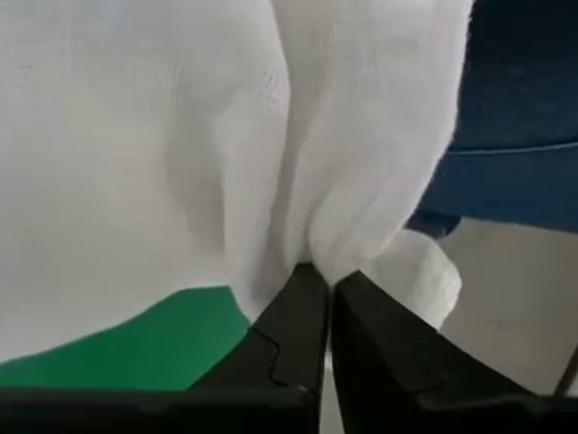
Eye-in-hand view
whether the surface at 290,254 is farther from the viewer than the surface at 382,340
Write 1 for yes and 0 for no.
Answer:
1
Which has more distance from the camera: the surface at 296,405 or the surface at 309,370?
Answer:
The surface at 309,370.
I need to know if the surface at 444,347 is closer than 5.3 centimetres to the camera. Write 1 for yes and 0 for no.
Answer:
0
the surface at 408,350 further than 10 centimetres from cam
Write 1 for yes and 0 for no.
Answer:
0
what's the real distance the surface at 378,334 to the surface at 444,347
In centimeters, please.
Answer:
0.9 centimetres.
